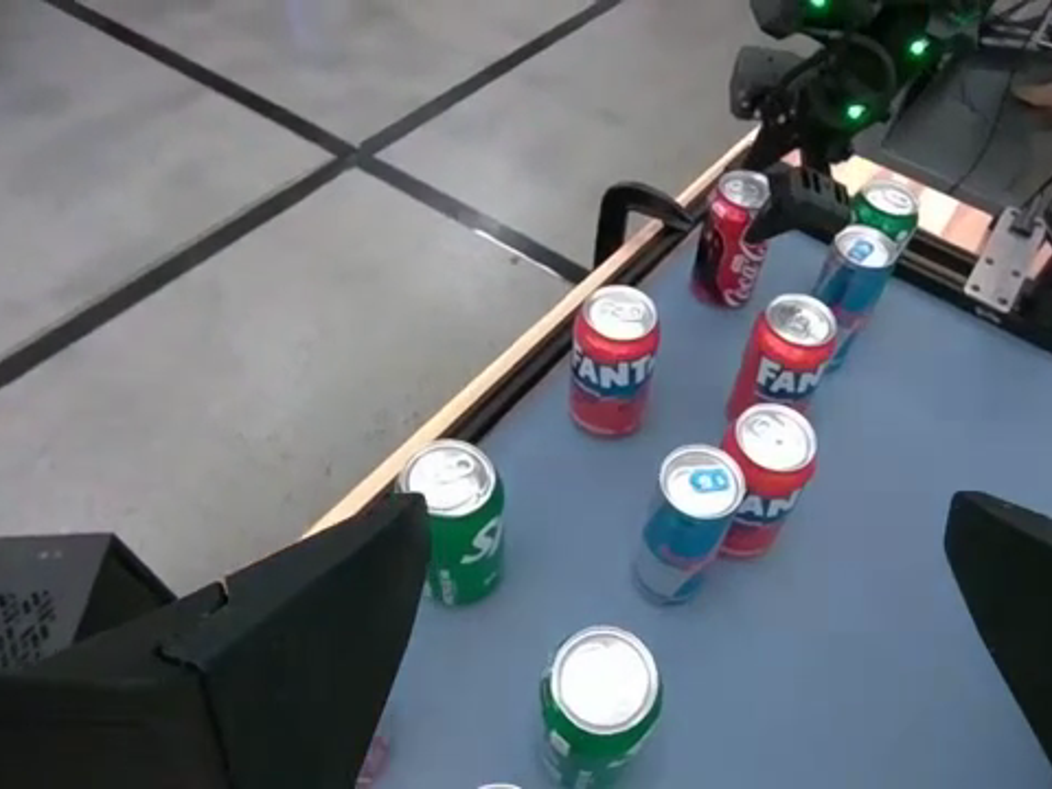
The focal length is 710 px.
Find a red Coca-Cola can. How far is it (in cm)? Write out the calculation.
Position in the image: (728, 266)
Edges: (716, 302), (754, 172)
Span in pixels = √((754 - 716)² + (302 - 172)²) = 135 px
Physical span ≈ 12.7 cm
Depth = focal length · physical span / span in pixels = 710 · 12.7 / 135 = 66.8 cm
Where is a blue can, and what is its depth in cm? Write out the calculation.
Position in the image: (702, 481)
Edges: (652, 514), (723, 536)
Span in pixels = √((723 - 652)² + (536 - 514)²) = 74 px
Physical span ≈ 4.6 cm
Depth = focal length · physical span / span in pixels = 710 · 4.6 / 74 = 44.1 cm
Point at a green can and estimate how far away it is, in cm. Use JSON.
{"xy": [450, 472], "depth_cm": 43.4}
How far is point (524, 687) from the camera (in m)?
0.479
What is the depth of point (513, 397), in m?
0.609
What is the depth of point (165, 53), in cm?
232.5
